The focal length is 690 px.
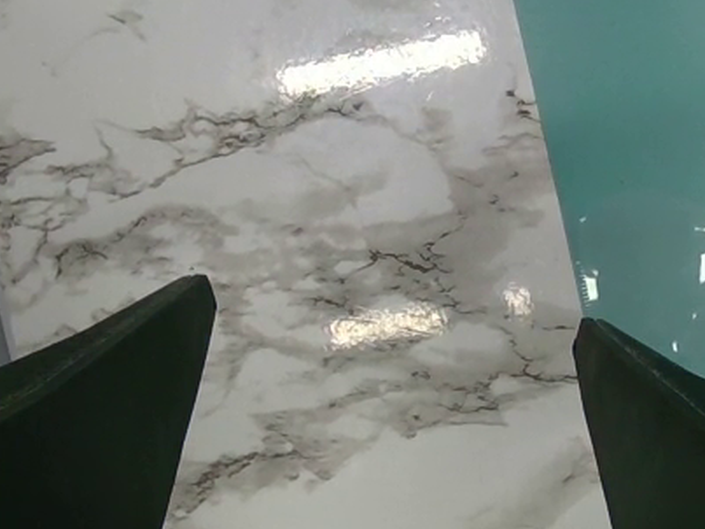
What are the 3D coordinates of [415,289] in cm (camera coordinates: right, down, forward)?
(2.9, 1.1, 31.1)

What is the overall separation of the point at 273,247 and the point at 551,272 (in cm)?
12.6

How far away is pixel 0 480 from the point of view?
0.081 m

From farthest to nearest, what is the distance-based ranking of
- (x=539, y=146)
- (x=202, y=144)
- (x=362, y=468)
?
1. (x=362, y=468)
2. (x=202, y=144)
3. (x=539, y=146)

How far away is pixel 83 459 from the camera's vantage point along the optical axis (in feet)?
0.326

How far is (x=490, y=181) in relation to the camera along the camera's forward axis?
295 millimetres

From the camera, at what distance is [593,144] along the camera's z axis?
286 mm

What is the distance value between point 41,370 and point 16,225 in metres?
0.250

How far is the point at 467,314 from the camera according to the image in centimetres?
31.0

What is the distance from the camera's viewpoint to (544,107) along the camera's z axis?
28.5 cm

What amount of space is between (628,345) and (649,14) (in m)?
0.211

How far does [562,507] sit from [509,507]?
2.5 cm

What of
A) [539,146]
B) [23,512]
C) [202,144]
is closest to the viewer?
[23,512]

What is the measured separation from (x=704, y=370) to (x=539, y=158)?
0.123 metres

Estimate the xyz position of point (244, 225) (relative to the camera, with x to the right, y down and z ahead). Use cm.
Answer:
(-4.8, -1.8, 31.5)

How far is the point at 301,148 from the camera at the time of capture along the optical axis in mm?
304

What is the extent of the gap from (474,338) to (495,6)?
14.6 cm

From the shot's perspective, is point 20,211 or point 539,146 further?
point 20,211

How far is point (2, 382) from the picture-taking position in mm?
104

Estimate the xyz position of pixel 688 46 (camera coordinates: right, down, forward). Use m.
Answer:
(0.141, -0.091, 0.271)

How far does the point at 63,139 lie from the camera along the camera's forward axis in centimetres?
31.8

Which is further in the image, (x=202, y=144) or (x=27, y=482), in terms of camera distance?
(x=202, y=144)
